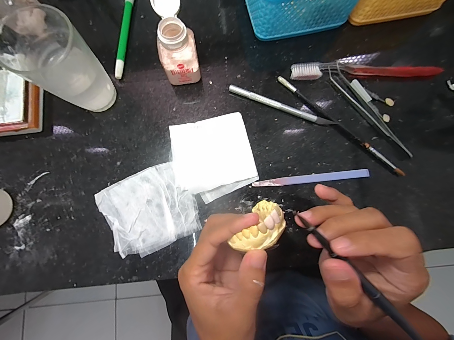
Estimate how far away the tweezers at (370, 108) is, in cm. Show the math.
Edges: (327, 69), (412, 154)
Real span across the line of sight ≈ 15.0 cm
Span in pixels = sqrt((412 - 327)^2 + (154 - 69)^2) = 120 px
Focal length ≈ 210 px
Distance from the camera = focal length * real span / span in pixels = 210 * 15.0 / 120 = 26.2 cm
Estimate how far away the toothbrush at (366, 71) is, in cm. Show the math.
Edges: (291, 71), (443, 71)
Real span across the line of sight ≈ 19.5 cm
Span in pixels = 443 - 291 = 152 px
Distance from the camera = focal length * real span / span in pixels = 210 * 19.5 / 152 = 26.9 cm
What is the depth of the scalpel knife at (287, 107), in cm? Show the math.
Edges: (228, 87), (331, 125)
Real span across the line of sight ≈ 13.8 cm
Span in pixels = sqrt((331 - 228)^2 + (125 - 87)^2) = 110 px
Distance from the camera = focal length * real span / span in pixels = 210 * 13.8 / 110 = 26.3 cm
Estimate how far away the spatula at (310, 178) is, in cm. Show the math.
Edges: (251, 184), (369, 173)
Real span across the line of sight ≈ 14.1 cm
Span in pixels = sqrt((369 - 251)^2 + (184 - 173)^2) = 119 px
Distance from the camera = focal length * real span / span in pixels = 210 * 14.1 / 119 = 24.9 cm
